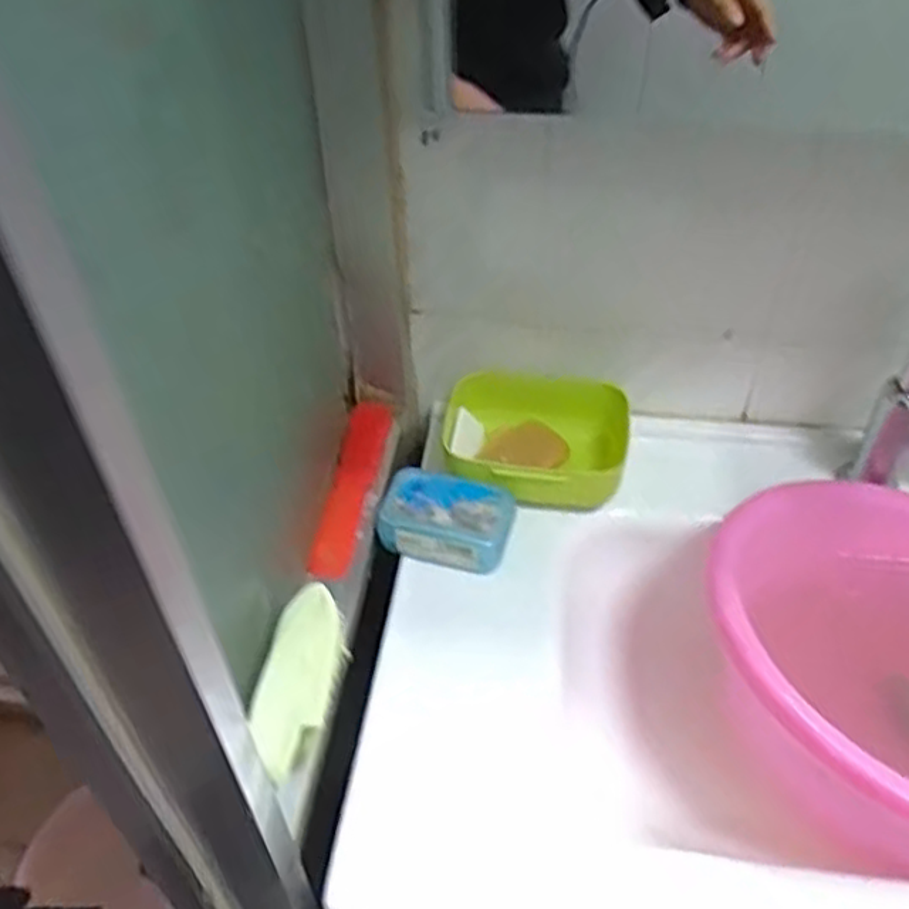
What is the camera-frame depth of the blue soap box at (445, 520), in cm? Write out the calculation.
Edge pixels: (380, 504), (508, 536)
True span parallel to the image plane ≈ 11.2 cm
Span in the image = sqrt((508 - 380)^2 + (536 - 504)^2) = 132 px
Focal length ≈ 880 px
Depth = focal length * true span / span in the image = 880 * 11.2 / 132 = 74.7 cm
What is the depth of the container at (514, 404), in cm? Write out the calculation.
Edge pixels: (441, 441), (629, 441)
True span parallel to the image plane ≈ 17.0 cm
Span in the image = 629 - 441 = 188 px
Depth = focal length * true span / span in the image = 880 * 17.0 / 188 = 79.6 cm
